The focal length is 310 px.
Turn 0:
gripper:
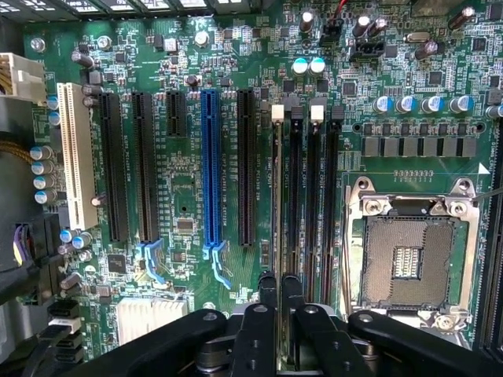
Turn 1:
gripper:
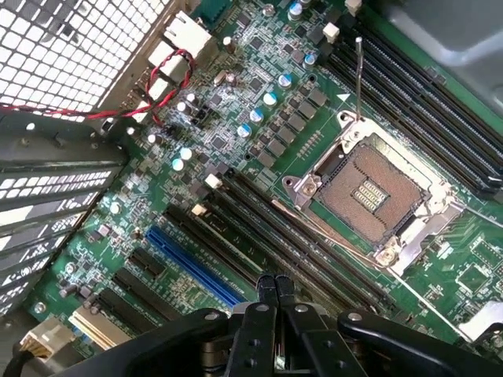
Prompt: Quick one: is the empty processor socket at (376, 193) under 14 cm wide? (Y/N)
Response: Y

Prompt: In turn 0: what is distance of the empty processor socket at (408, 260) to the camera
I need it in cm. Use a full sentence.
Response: The empty processor socket at (408, 260) sits 18.4 cm from the camera.

